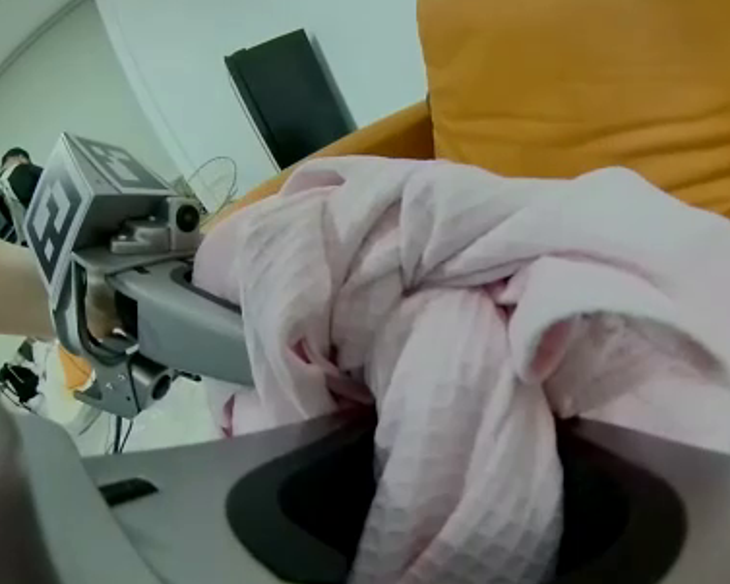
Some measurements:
which is deeper point (283, 80) or point (562, 101)

The more distant is point (283, 80).

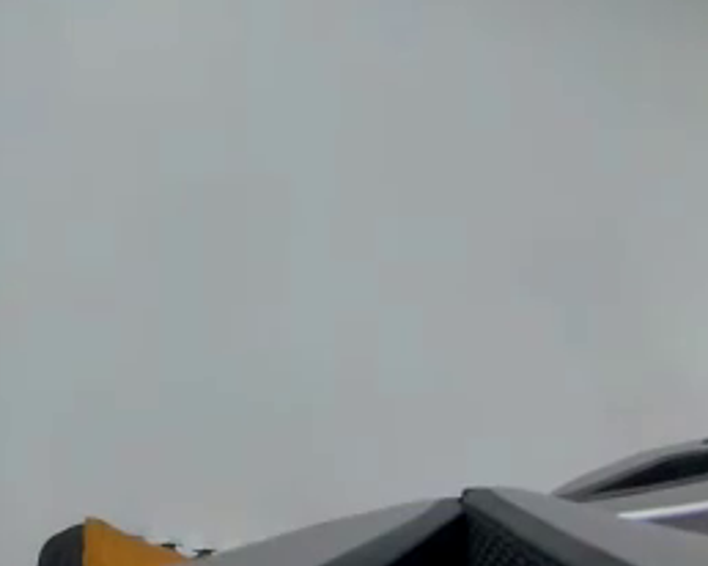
which is deeper point (190, 523) or point (371, 67)

The more distant is point (371, 67).

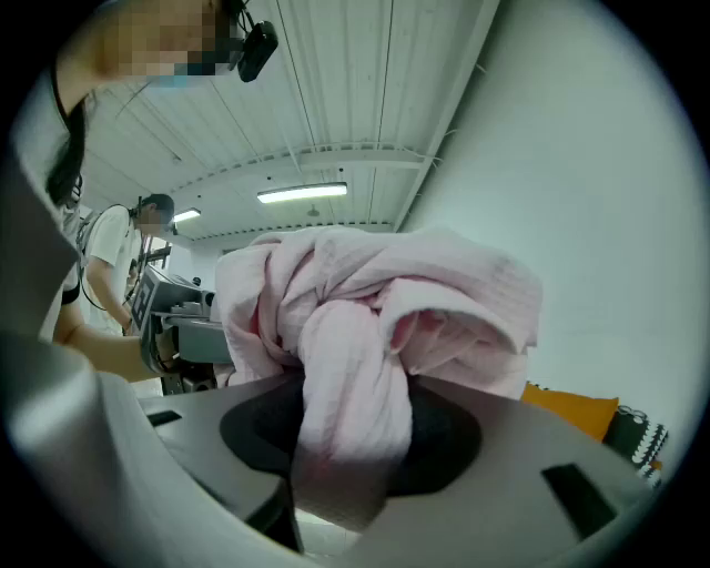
which is deeper point (221, 164) or point (211, 274)

The more distant is point (211, 274).

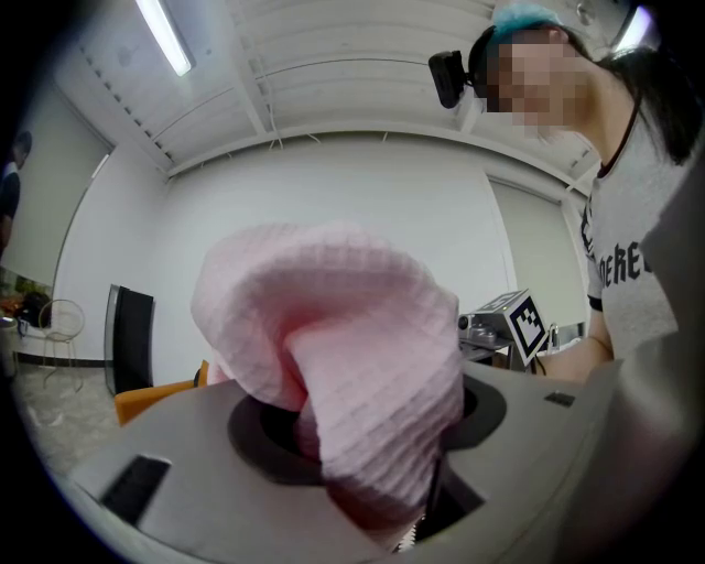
which is deeper point (262, 212) or point (442, 280)

The more distant is point (262, 212).

